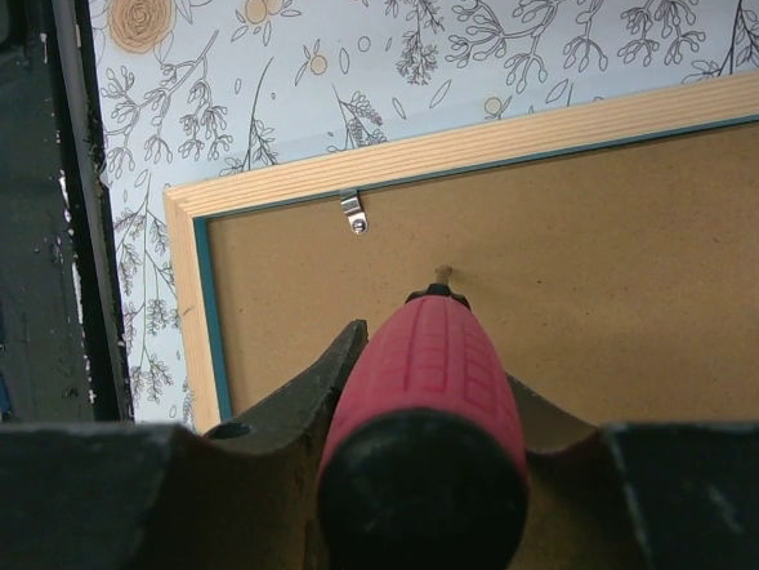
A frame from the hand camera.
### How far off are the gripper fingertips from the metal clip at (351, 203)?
The gap from the gripper tips to the metal clip at (351, 203) is around 3 inches.

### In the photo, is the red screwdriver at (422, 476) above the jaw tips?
Nope.

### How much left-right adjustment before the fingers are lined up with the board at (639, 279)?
The lateral shift required before the jaws line up with the board at (639, 279) is 3 inches to the right.

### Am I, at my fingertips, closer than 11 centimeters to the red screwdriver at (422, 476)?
Yep.

